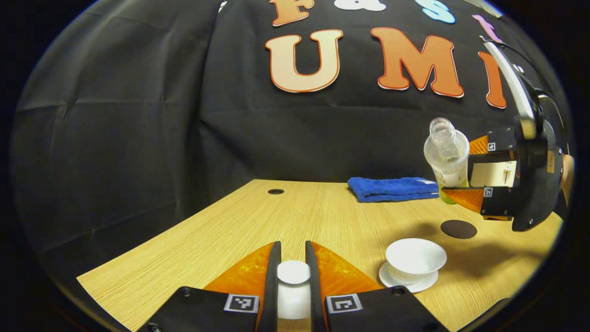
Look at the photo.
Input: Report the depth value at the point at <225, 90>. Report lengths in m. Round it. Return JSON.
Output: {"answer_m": 0.74}
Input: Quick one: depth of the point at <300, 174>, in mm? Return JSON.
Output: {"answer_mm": 777}
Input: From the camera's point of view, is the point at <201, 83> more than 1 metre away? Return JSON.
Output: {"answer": false}
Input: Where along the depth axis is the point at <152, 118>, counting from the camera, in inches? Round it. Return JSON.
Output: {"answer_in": 18}
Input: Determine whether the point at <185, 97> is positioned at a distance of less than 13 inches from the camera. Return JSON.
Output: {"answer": false}
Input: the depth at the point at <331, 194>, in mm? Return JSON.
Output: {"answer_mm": 639}
